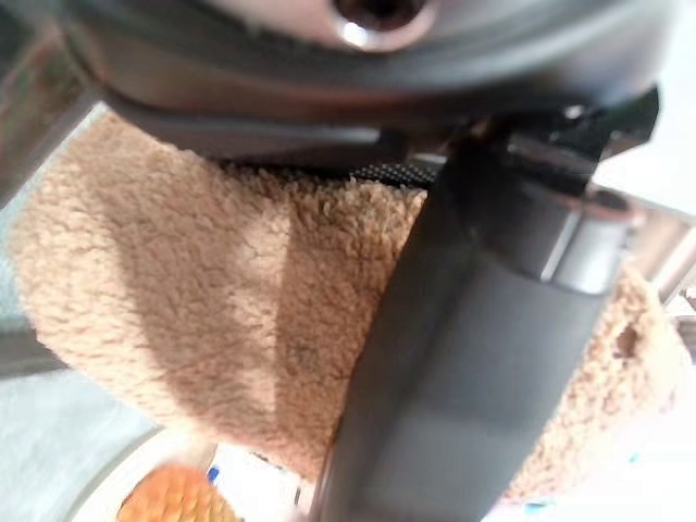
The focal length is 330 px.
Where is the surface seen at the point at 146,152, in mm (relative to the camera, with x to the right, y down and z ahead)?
(-53, -29, 81)

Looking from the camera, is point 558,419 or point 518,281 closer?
point 518,281

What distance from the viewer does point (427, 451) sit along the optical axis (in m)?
0.07

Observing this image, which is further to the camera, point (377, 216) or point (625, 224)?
point (377, 216)

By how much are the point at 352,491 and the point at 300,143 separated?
8.2 centimetres

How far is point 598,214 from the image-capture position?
0.06 meters

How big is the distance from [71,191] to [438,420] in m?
0.11

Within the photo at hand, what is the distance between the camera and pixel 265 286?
0.09m

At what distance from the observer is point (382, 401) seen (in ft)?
0.25

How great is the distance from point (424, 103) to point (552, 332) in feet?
0.17

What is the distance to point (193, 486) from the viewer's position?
1.199 ft

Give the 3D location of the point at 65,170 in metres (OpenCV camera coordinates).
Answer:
(-0.078, -0.027, 0.087)

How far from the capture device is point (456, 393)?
70 millimetres

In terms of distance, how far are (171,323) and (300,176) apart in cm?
5.1

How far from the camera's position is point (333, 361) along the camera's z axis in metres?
0.09

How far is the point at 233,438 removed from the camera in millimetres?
92
